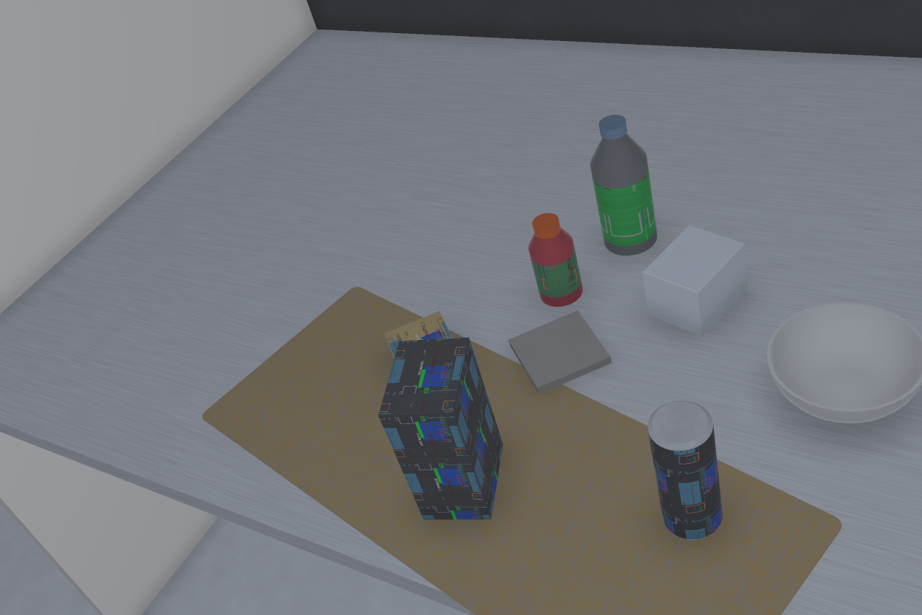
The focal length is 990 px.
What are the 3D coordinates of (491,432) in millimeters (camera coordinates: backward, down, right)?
(-977, 123, 30)

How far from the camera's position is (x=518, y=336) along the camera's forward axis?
3.669ft

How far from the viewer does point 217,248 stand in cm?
141.2

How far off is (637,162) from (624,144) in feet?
0.084

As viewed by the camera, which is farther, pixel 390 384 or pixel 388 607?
pixel 388 607

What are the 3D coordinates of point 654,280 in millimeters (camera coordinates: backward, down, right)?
(-1062, -29, 206)

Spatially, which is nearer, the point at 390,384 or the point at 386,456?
the point at 390,384

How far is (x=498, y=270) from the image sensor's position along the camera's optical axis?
1229 mm

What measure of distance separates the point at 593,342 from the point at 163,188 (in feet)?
2.680

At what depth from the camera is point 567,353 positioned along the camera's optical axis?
42.56 inches

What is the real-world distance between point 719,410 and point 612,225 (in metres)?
0.279

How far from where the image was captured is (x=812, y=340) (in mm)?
999

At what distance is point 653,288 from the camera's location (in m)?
1.072

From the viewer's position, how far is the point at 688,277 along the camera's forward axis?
1043 millimetres

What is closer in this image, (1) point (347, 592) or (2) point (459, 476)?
(2) point (459, 476)

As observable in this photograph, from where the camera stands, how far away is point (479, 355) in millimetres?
1125

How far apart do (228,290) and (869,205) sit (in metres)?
0.810
